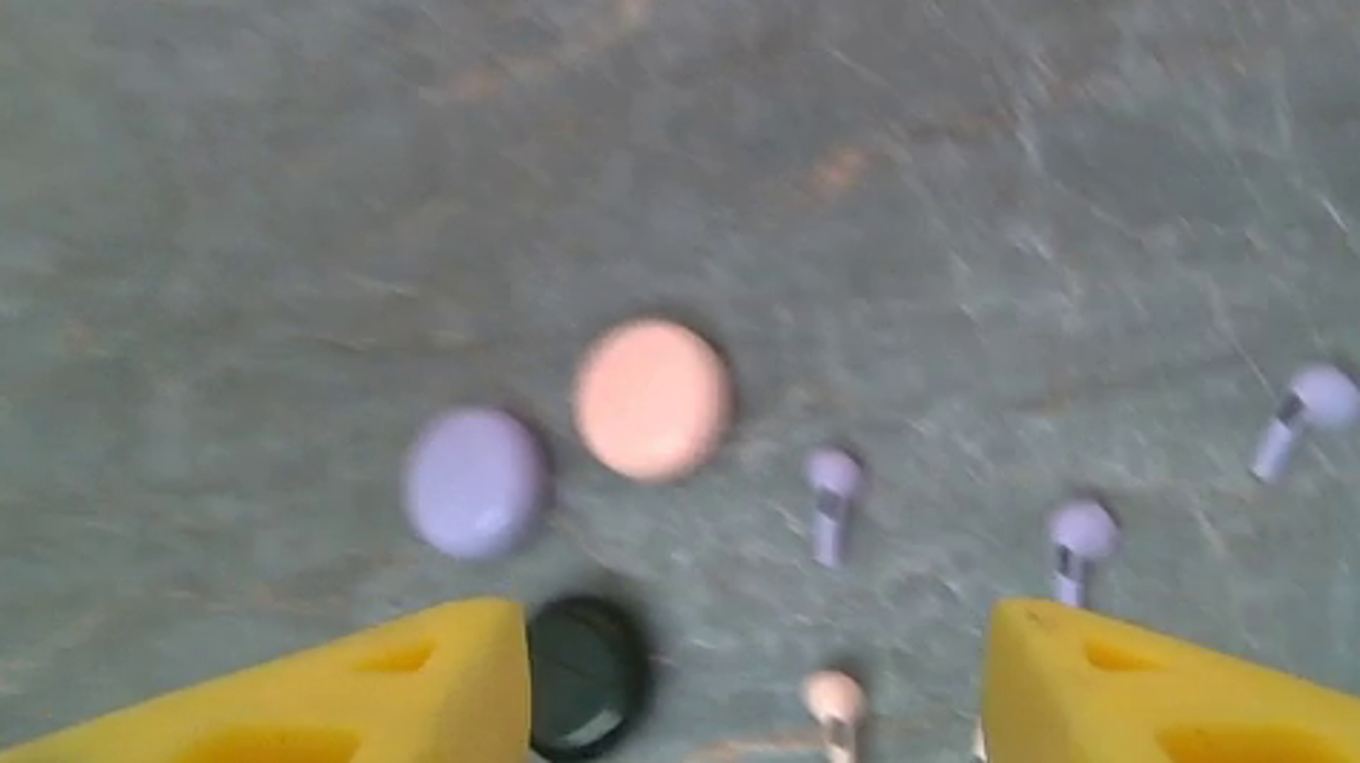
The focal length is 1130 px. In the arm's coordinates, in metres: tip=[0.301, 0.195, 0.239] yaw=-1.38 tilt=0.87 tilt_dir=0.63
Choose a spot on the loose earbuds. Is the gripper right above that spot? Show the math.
Loose earbuds: pixel (1080, 534)
Where the gripper would land: (1151, 606)
Offset right in the image ≈ -0.015 m
Offset up in the image ≈ 0.017 m
Image right, in the arm's axes = (cos(yaw), sin(yaw)) = (cos(-1.38), sin(-1.38)) = (0.190, -0.982)
Image up, in the arm's axes = (-sin(yaw), cos(yaw)) = (0.982, 0.190)
Move = offset right × image right + offset up × image up = -0.015 × (0.190, -0.982) + 0.017 × (0.982, 0.190) = (0.014, 0.018) m
Goal = tip + move = (0.301, 0.195) + (0.014, 0.018) = (0.315, 0.213) m
Length of the move = √(0.014² + 0.018²) = 0.023 m
Lined up (within 0.02 m)? 0.023 ≥ 0.02, so no
